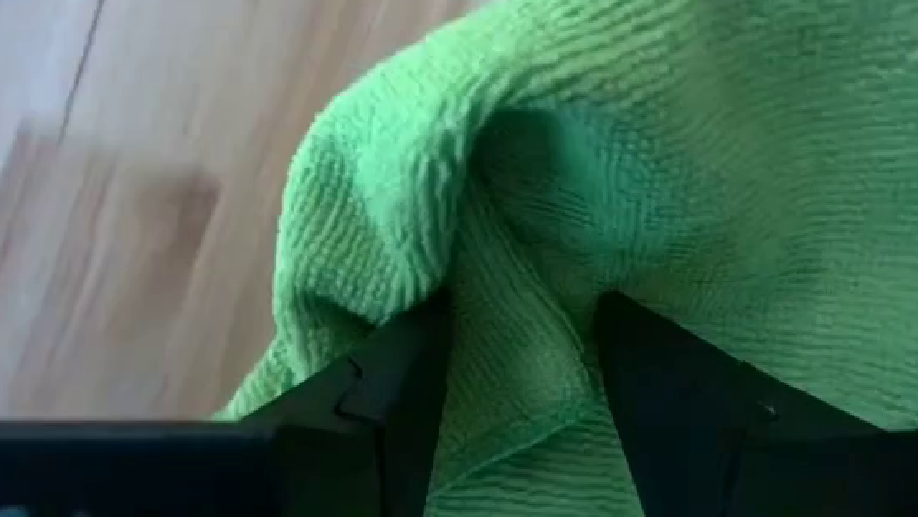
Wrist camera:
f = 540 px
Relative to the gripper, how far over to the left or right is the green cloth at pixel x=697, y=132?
From here, 2.5 centimetres right.
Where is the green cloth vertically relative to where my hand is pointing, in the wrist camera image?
That's 4.0 centimetres up, gripper frame.
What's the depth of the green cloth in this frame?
8.6 centimetres, roughly.
